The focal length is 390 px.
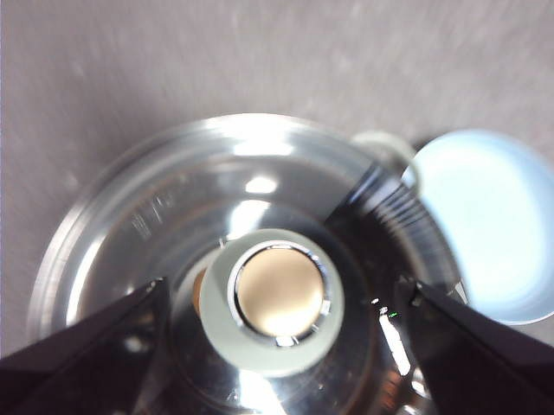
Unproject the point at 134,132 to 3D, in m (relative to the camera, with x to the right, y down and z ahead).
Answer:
(-0.147, -0.074, 0.388)

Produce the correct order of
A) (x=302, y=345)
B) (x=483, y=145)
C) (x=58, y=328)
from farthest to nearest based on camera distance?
(x=483, y=145)
(x=58, y=328)
(x=302, y=345)

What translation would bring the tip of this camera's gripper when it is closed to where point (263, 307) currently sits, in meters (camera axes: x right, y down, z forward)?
(-0.008, 0.012, 0.019)

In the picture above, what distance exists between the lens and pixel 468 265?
0.392m

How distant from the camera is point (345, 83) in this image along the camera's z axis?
448mm

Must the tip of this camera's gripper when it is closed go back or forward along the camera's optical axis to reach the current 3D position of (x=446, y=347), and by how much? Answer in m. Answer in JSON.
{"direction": "back", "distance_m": 0.031}

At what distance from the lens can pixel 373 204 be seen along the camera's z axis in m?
0.269

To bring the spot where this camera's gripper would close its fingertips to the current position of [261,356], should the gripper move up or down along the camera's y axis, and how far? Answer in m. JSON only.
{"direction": "down", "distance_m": 0.039}

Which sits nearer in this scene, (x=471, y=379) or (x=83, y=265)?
(x=471, y=379)

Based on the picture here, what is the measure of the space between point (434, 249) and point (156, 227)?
180 millimetres

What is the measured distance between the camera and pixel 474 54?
0.490 m

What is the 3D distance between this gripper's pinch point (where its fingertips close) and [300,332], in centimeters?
3.2

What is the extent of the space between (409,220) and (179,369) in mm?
186

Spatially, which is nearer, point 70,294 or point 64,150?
point 70,294

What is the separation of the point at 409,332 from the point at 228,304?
0.265 feet

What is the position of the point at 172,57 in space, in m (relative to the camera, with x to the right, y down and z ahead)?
(-0.119, -0.162, 0.425)

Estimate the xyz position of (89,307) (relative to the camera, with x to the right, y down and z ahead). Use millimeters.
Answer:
(-110, 57, 224)

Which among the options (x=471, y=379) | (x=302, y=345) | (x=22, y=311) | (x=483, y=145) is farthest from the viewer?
(x=483, y=145)

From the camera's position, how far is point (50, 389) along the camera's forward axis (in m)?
0.075

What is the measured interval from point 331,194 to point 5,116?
0.326 m

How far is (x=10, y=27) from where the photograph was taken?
0.410 metres

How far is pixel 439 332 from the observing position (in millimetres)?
104

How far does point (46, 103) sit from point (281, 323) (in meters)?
0.361

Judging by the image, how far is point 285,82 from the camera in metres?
0.436

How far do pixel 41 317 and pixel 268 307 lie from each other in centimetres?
13.2

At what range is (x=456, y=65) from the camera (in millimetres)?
480

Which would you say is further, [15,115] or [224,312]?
[15,115]
